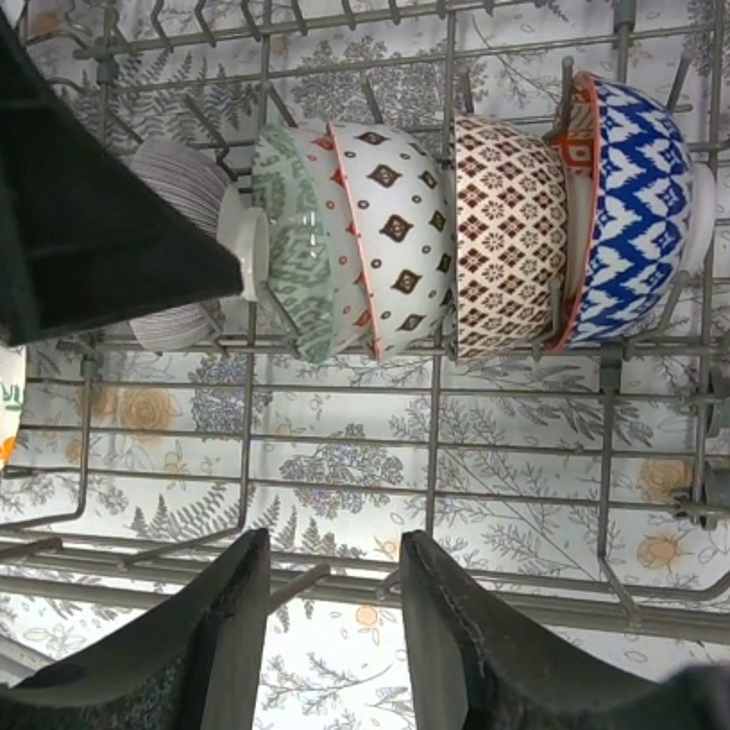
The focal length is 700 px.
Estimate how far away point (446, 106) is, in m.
0.41
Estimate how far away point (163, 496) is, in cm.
45.7
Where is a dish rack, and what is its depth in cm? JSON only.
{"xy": [711, 344], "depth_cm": 33.8}
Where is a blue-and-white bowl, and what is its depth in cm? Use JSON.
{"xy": [646, 169], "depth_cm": 25.4}
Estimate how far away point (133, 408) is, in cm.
46.5
